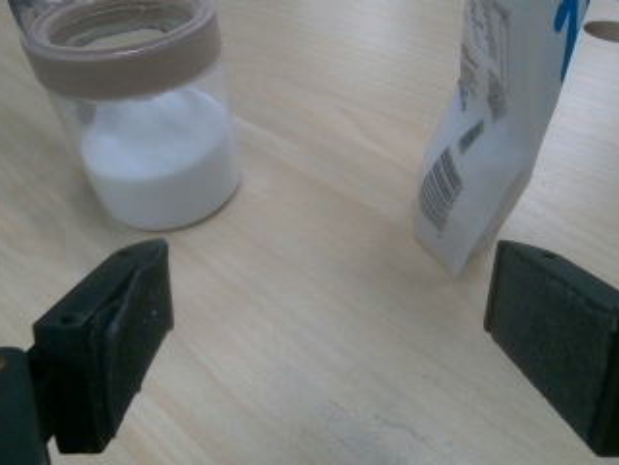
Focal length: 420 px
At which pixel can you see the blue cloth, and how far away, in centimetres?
Not visible

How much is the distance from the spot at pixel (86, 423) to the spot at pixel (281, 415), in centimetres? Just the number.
9.9

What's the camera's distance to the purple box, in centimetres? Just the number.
No purple box in this image

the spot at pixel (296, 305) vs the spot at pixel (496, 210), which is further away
spot at pixel (296, 305)

